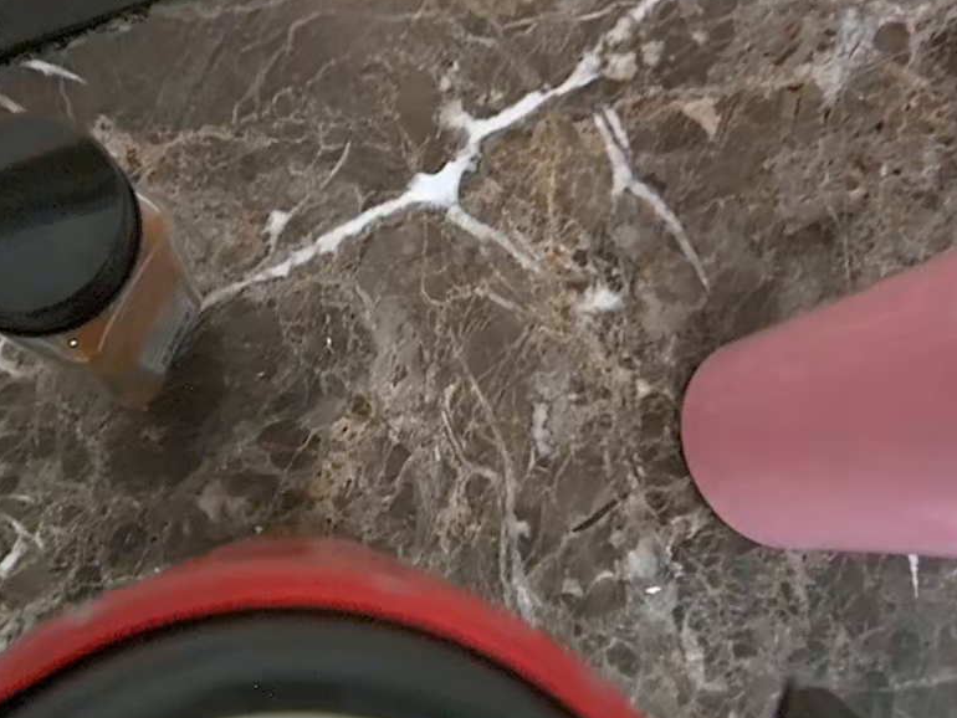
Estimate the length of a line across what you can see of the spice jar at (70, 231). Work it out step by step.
True size ≈ 4.1 cm
Opposite edges: (5, 339), (115, 159)
Apparent size = √((115 − 5)² + (339 − 159)²) = 211 px
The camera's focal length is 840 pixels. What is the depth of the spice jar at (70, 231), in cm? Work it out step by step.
Distance from the camera = focal length × true size ÷ apparent size = 840 × 4.1 ÷ 211 = 16.3 cm
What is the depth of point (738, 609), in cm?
26.6
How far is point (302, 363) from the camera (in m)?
0.275
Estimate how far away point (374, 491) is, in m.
0.267
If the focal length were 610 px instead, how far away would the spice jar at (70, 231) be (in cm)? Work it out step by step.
Distance from the camera = focal length × true size ÷ apparent size = 610 × 4.1 ÷ 211 = 11.9 cm
